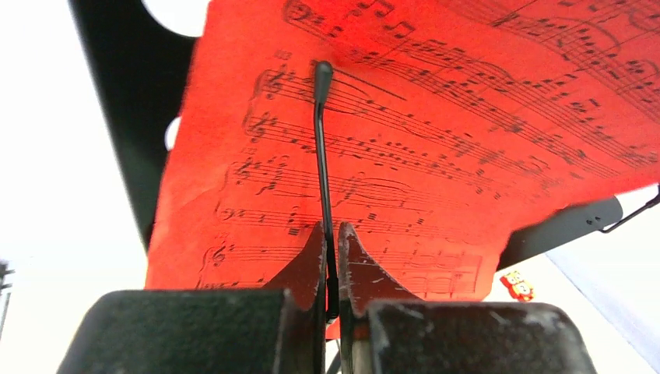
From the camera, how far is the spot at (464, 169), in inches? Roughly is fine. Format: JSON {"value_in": 7}
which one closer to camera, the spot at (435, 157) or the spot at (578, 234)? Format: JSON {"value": "spot at (435, 157)"}
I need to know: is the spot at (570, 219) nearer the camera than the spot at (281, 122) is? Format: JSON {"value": false}
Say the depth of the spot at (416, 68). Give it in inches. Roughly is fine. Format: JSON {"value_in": 5}
